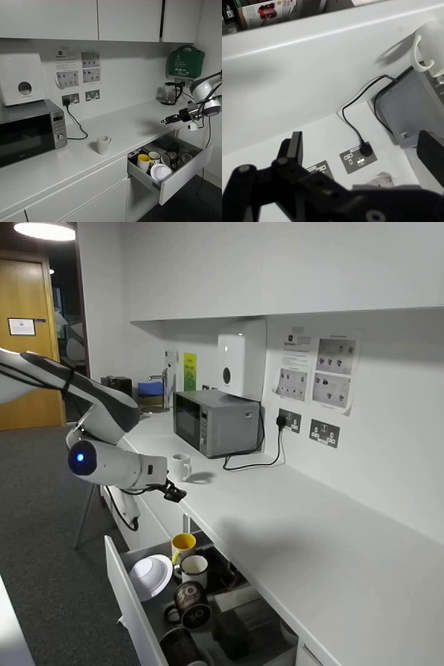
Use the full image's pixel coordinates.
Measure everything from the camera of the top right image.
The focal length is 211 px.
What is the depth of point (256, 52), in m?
0.284
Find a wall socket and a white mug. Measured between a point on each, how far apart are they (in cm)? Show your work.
Wall socket: at (358, 157), depth ~ 86.6 cm
White mug: at (441, 51), depth ~ 41.0 cm
Offset in the image plane ~ 31.5 cm
Depth offset = 86.6 - 41.0 = 45.6 cm
Total distance = sqrt(offset in the image plane**2 + depth offset**2) = sqrt(31.5**2 + 45.6**2) = 55.4 cm
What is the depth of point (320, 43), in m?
0.330
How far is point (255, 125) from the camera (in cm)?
58.3
